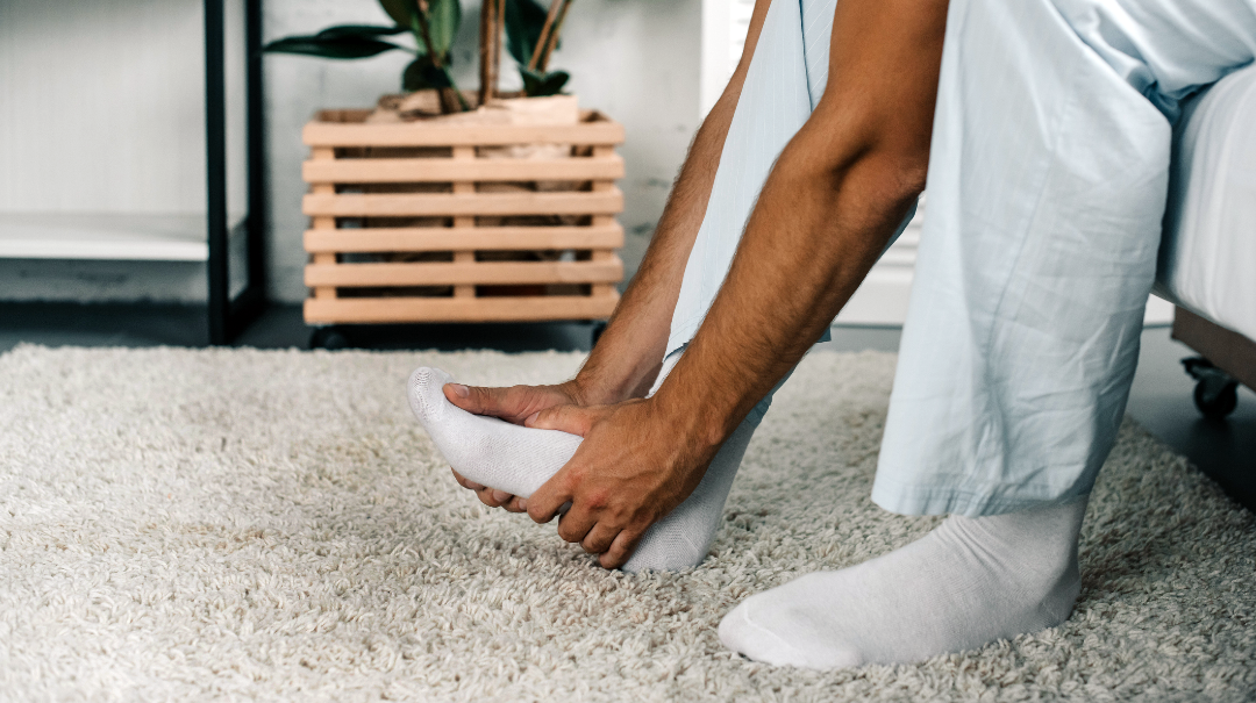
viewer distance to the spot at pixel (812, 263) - 0.989 metres.
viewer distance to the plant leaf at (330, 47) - 1.676 metres.
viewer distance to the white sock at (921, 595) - 1.028 metres.
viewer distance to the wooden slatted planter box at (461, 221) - 1.704 metres.
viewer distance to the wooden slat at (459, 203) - 1.691 metres.
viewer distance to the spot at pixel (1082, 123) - 0.928 metres.
